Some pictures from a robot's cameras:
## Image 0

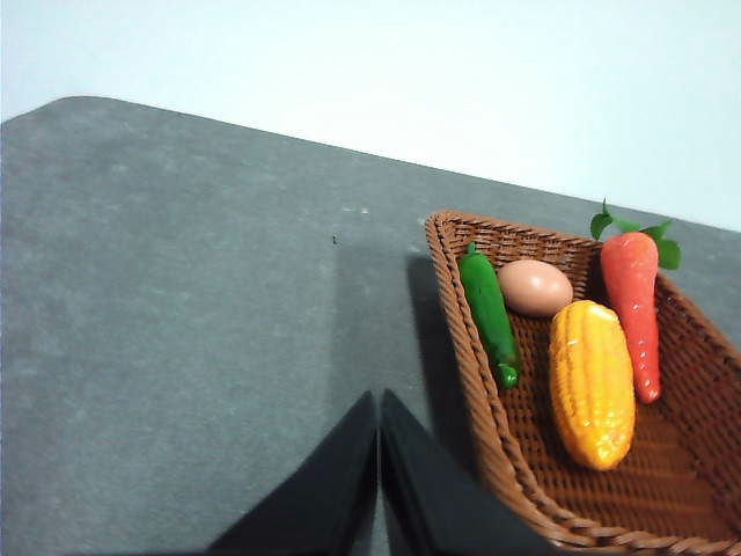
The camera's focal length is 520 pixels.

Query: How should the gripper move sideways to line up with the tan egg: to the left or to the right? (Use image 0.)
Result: Right.
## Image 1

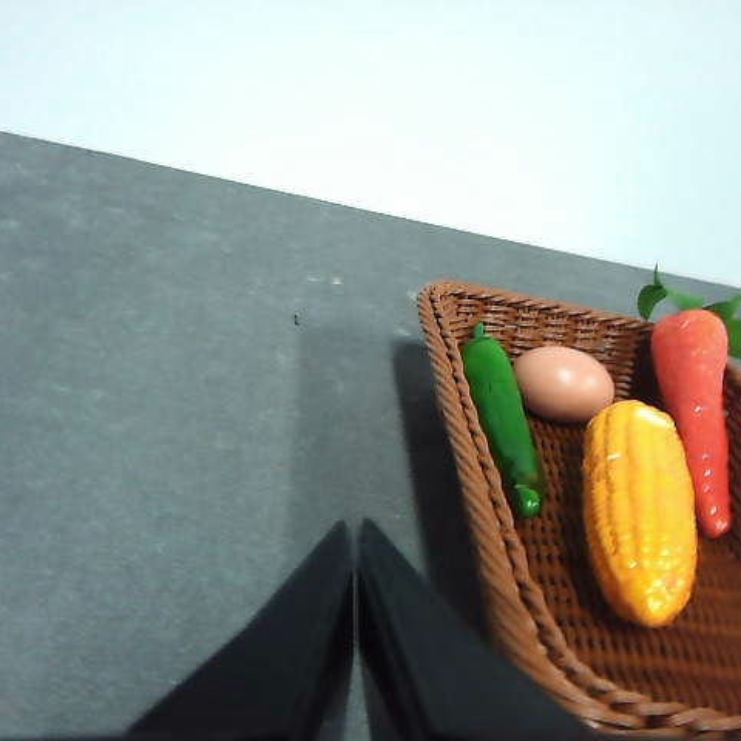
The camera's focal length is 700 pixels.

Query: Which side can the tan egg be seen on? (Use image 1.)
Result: Right.
